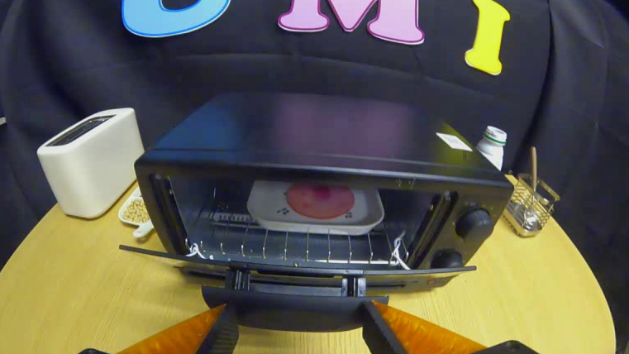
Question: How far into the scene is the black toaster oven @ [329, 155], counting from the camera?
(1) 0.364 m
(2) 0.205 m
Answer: 2

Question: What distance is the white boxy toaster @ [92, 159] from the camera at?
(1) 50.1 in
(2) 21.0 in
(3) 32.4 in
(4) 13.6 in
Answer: 4

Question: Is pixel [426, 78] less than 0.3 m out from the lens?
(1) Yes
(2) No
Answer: 2

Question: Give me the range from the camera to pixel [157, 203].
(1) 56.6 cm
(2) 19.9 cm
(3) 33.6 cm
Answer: 2

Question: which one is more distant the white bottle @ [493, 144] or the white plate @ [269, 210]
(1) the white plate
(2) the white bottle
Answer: 2

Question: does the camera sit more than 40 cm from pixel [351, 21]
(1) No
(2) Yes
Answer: 2

